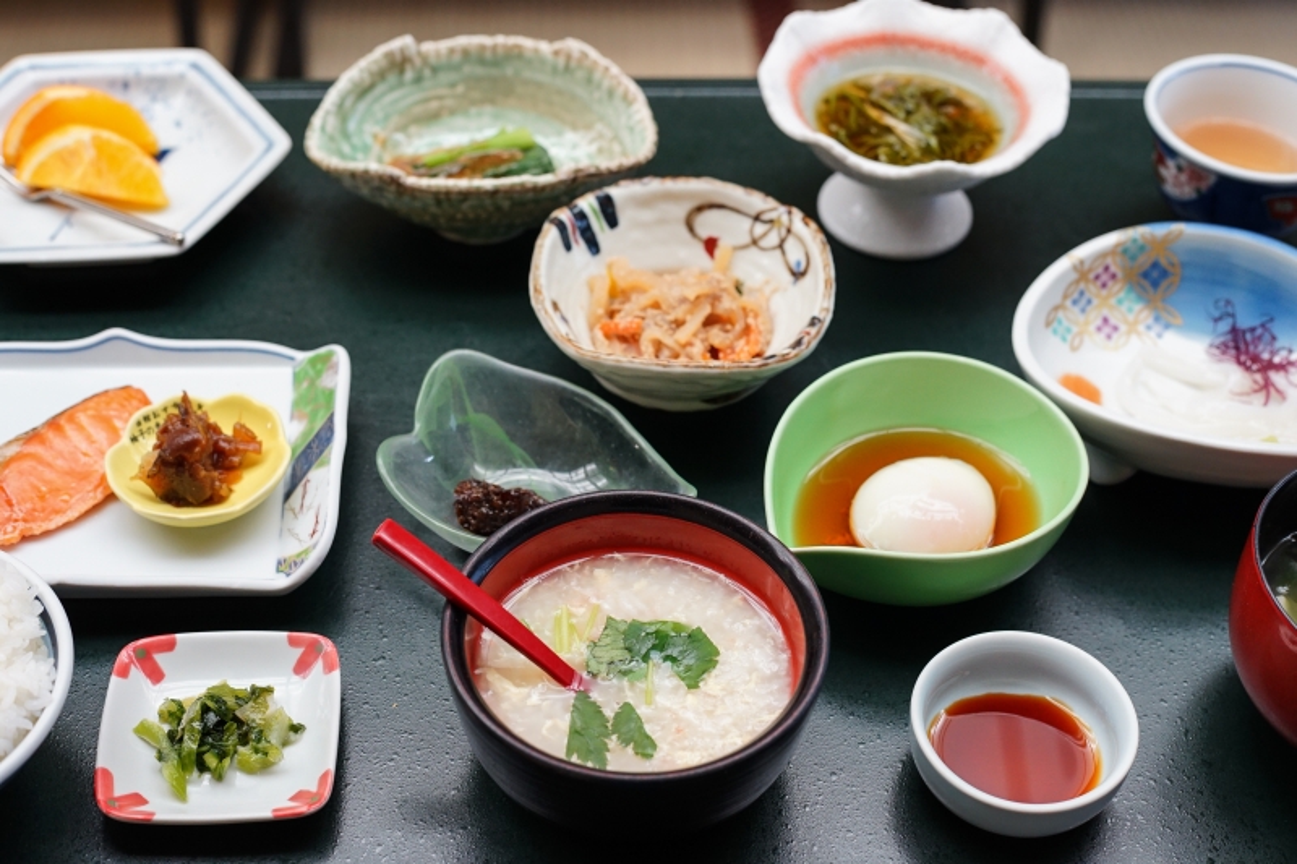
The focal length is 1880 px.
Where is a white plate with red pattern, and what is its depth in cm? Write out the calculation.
Pixel: (192, 676)
Endpoints: (98, 757), (341, 699)
Size in pixels = sqrt((341 - 98)^2 + (757 - 699)^2) = 250 px
Actual size: about 8.0 cm
Depth = focal length * actual size / size in pixels = 1880 * 8.0 / 250 = 60.2 cm
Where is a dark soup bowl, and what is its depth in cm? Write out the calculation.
Pixel: (668, 540)
Endpoints: (529, 809), (740, 517)
Size in pixels = sqrt((740 - 529)^2 + (809 - 517)^2) = 360 px
Actual size: about 11.0 cm
Depth = focal length * actual size / size in pixels = 1880 * 11.0 / 360 = 57.4 cm
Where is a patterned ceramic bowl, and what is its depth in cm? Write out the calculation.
Pixel: (477, 111)
Endpoints: (308, 133), (652, 120)
Size in pixels = sqrt((652 - 308)^2 + (133 - 120)^2) = 344 px
Actual size: about 15.3 cm
Depth = focal length * actual size / size in pixels = 1880 * 15.3 / 344 = 83.6 cm
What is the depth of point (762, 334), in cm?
73.3
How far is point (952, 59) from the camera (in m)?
0.825
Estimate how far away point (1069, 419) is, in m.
0.678
